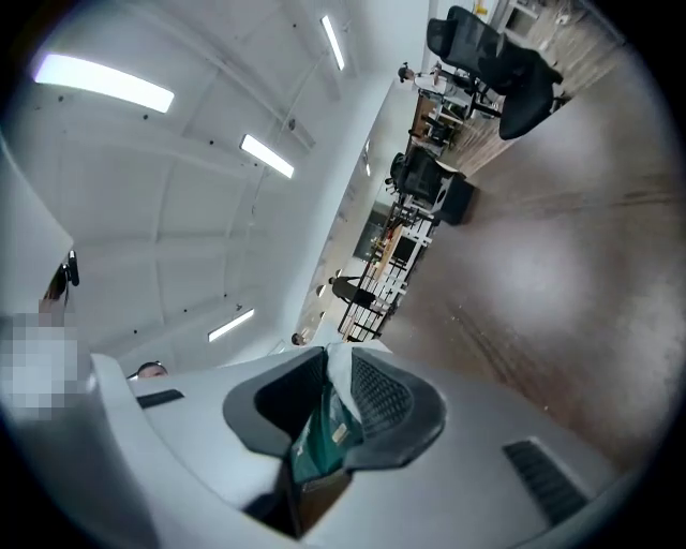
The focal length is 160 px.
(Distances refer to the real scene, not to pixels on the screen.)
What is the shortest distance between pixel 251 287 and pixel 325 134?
461.3 cm

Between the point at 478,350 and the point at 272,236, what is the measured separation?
4.65m

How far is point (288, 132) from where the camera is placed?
2.63 m

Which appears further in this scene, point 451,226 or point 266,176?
point 266,176

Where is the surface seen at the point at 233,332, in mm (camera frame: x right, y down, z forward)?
(-3089, 1779, 3965)

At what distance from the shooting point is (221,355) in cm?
325.5

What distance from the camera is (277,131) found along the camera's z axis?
7.951ft

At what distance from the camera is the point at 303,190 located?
3765 mm

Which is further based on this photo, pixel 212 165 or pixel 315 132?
pixel 315 132

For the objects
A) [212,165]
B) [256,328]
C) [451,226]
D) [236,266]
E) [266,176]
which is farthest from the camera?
[256,328]

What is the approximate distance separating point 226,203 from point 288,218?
166.3cm

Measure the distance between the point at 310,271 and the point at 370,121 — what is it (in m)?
4.05

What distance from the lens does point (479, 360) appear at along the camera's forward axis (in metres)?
0.15

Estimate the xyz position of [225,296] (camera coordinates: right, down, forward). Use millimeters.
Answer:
(-2903, 645, 3543)

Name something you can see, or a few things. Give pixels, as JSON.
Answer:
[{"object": "pack", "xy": [319, 434]}]

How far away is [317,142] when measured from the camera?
11.085ft

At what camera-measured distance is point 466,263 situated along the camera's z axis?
0.28m

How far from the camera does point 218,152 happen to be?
1.84 m
